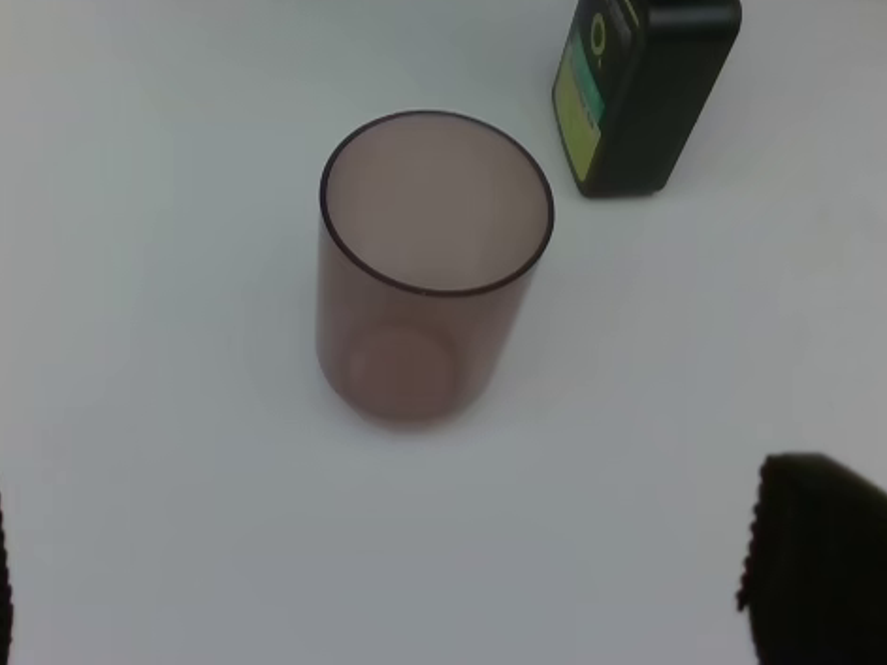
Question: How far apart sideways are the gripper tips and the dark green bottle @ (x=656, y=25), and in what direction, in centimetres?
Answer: Right by 10.5 centimetres.

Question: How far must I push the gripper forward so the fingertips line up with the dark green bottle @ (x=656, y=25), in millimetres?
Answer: 284 millimetres.

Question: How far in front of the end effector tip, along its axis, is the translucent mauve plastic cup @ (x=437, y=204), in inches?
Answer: 10.0 inches.

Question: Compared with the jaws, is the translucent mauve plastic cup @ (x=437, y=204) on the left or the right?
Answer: Right.

